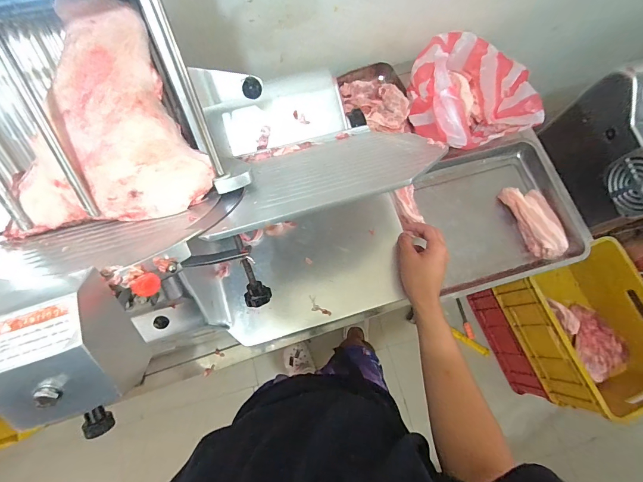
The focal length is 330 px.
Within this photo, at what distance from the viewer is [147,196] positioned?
392 millimetres

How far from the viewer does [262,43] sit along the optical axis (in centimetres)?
82.3

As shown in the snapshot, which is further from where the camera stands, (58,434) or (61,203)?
(58,434)

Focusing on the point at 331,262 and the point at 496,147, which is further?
the point at 496,147

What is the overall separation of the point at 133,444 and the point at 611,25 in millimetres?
2304

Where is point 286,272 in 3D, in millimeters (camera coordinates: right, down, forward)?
(-63, 56, 602)

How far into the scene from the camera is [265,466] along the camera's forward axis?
32.4 centimetres

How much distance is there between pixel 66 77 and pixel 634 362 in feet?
5.425

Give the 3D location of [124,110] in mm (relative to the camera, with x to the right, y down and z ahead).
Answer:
(-218, -145, 371)

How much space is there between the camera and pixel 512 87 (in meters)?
0.839

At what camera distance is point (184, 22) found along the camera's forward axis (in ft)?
2.170

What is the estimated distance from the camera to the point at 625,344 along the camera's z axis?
3.828 feet

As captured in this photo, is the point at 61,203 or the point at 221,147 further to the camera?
the point at 221,147

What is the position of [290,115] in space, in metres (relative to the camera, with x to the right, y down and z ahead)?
(-0.055, -0.224, 0.595)

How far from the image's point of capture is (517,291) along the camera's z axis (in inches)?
46.84

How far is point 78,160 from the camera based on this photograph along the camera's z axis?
38.0 cm

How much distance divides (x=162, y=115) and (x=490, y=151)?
0.790 metres

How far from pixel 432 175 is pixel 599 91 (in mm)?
552

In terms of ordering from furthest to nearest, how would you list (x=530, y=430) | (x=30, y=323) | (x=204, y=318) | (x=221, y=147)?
(x=530, y=430)
(x=221, y=147)
(x=204, y=318)
(x=30, y=323)

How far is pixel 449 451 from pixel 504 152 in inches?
29.16

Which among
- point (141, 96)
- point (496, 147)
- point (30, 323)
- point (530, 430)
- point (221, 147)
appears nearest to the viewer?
point (30, 323)

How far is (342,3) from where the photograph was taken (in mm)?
795
